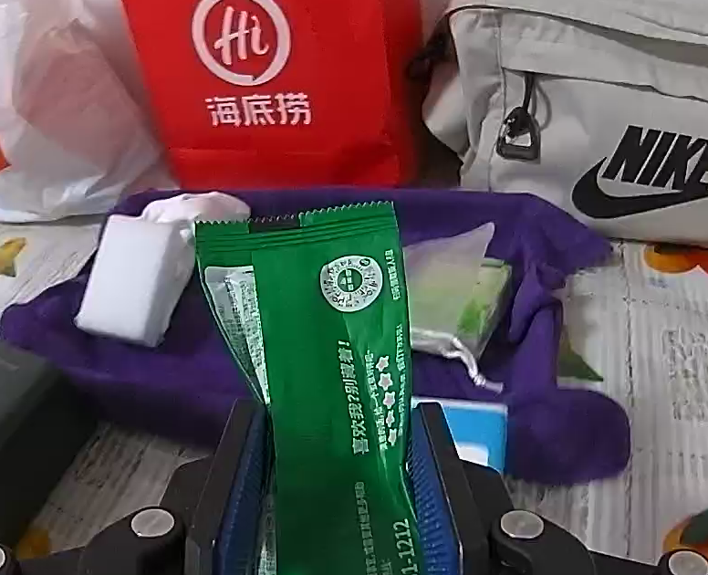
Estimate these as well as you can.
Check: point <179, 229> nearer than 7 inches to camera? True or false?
False
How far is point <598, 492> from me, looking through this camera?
About 10.1 inches
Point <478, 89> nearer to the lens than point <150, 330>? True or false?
False
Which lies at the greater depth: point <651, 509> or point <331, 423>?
Point <651, 509>
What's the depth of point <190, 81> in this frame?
About 17.3 inches
